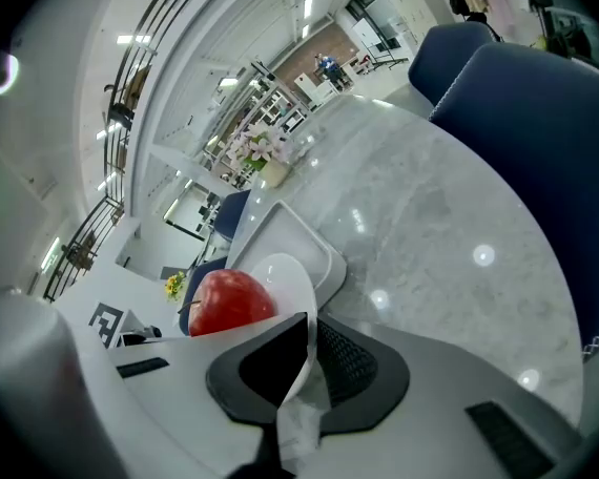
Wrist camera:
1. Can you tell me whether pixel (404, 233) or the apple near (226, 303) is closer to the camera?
apple near (226, 303)
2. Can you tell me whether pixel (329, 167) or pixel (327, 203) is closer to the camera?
pixel (327, 203)
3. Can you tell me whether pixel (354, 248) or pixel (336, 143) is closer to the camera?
pixel (354, 248)
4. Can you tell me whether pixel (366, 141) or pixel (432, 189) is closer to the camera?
pixel (432, 189)
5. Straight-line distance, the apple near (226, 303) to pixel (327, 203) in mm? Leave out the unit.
221
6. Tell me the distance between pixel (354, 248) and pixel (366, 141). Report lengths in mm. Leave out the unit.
233
